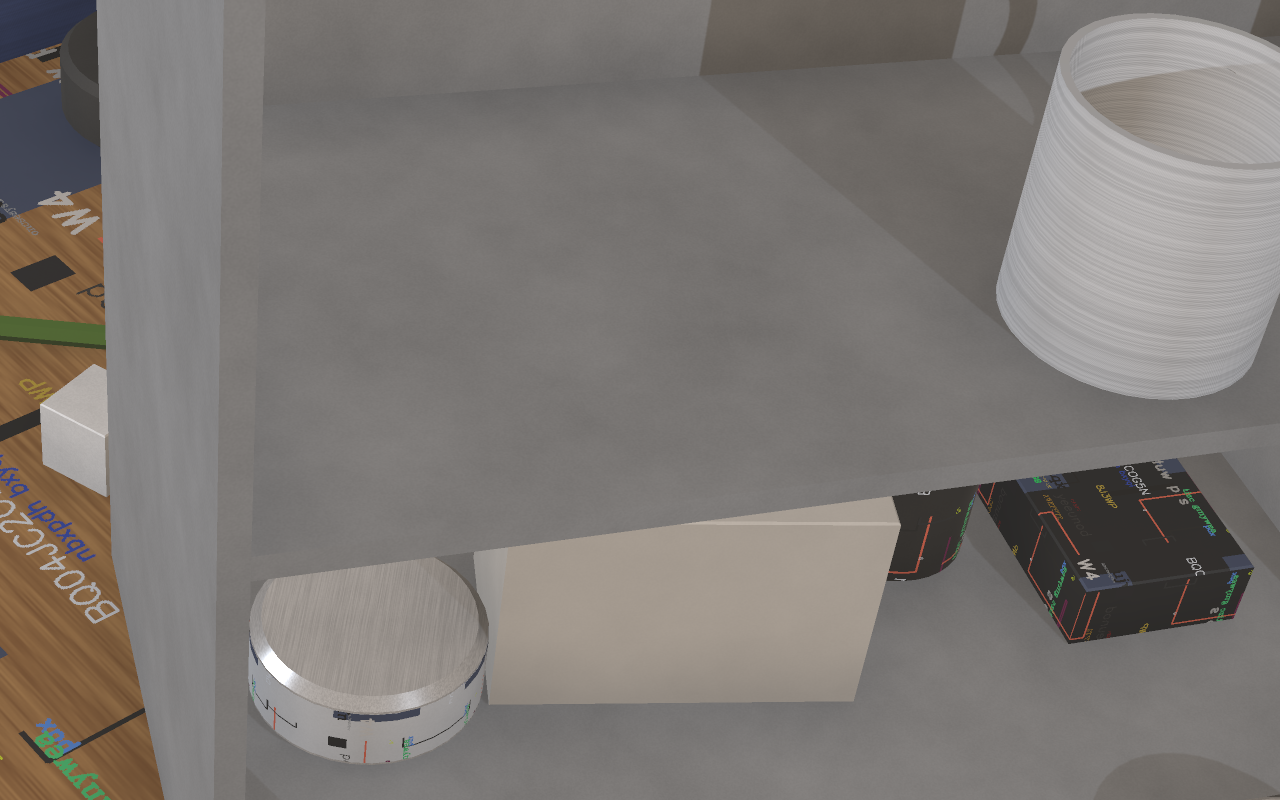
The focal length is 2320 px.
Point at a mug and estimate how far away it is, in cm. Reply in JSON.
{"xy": [1146, 220], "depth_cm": 68.2}
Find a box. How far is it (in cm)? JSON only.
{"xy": [1121, 548], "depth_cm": 91.2}
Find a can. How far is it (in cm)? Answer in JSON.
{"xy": [368, 659], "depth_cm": 81.0}
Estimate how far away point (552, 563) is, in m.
0.804
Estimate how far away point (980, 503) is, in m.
0.969
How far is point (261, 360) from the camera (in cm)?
68.2
